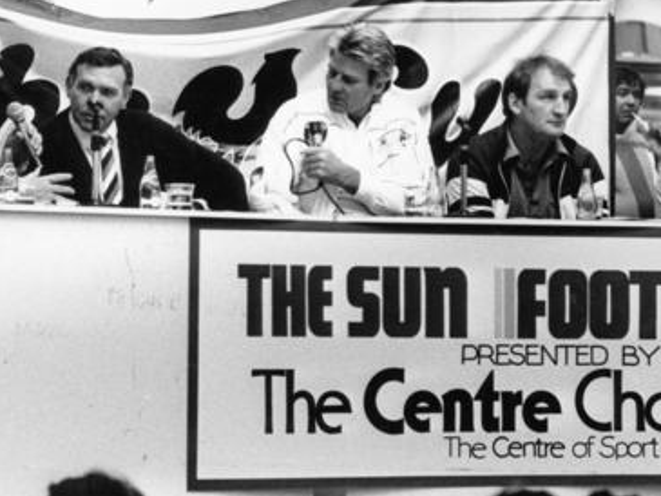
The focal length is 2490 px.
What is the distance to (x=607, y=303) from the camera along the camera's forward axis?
9.52m

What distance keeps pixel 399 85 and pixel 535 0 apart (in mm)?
844

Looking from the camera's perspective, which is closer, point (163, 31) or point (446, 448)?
point (446, 448)

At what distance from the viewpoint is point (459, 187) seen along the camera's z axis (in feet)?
33.8

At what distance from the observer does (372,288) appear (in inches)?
368

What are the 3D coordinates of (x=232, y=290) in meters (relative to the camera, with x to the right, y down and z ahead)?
(-0.36, 0.16, 9.19)

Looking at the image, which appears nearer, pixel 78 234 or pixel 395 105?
pixel 78 234

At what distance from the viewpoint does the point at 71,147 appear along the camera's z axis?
1110cm

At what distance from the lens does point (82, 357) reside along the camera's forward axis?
29.4 feet

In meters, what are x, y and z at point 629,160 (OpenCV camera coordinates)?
(1.58, -0.47, 13.17)

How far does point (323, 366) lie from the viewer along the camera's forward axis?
9296mm

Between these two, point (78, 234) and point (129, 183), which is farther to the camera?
point (129, 183)

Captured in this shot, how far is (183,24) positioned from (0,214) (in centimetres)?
391

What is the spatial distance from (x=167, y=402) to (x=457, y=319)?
1155 millimetres

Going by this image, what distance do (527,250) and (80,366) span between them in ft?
5.83

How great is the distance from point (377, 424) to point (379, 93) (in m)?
1.77

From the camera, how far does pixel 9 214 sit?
883 cm

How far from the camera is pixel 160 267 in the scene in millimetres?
9063

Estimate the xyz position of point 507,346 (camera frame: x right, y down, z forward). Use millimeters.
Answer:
(673, 375, 9449)

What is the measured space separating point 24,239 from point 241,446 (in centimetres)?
112

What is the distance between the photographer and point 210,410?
916cm
